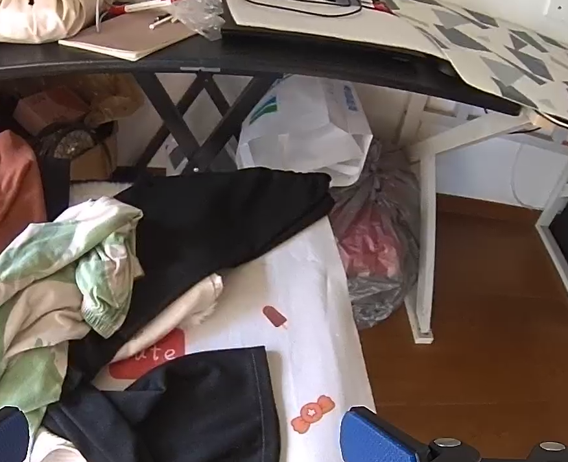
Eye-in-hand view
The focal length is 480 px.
Operator: Where along the depth axis is the black folding desk at (91, 62), counting from the camera?
Robot: The depth is 70.8cm.
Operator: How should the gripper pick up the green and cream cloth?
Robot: Pinch a raised fold and lift slowly.
Operator: Need the farther of the wooden floor at (500, 364) and the point at (201, 429) from the camera.
Robot: The wooden floor, it's more distant.
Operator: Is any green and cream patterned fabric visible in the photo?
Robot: Yes, there is.
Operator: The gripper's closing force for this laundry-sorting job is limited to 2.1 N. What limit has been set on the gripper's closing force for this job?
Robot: 2.1 N
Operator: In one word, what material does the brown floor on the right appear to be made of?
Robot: Wood
Operator: Can you tell how much farther the camera is from the point at (374, 376) than from the point at (165, 248)?
Robot: I'd say 58.7cm.
Operator: Find the distance between the wooden floor at (500, 364) and the point at (165, 248).
Robot: That's roughly 114.8cm.
